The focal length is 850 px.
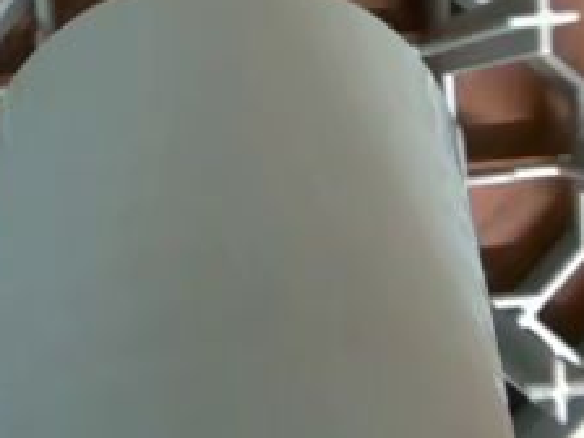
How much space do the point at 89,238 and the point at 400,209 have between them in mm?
36

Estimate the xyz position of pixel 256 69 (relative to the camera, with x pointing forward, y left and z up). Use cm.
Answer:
(10.2, 0.4, 1.8)

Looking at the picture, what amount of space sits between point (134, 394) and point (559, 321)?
213 mm

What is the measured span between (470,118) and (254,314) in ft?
0.62

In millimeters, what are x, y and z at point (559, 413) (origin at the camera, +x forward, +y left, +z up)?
(251, -77, -56)

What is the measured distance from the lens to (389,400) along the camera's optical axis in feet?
0.28

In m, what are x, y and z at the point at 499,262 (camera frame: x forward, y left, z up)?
(0.268, -0.063, -0.013)

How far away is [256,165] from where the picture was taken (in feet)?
0.31

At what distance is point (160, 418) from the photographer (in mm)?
80

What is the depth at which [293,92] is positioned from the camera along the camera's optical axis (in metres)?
0.10

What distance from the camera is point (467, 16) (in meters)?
0.22

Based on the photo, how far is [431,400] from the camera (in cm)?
9.0

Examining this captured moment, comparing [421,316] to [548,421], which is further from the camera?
[548,421]

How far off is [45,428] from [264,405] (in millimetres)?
22

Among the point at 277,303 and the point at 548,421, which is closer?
the point at 277,303

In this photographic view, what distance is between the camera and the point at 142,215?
0.299 ft

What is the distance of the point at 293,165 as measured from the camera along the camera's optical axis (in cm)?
9.6

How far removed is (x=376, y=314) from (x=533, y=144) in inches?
7.32

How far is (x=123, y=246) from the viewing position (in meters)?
0.09
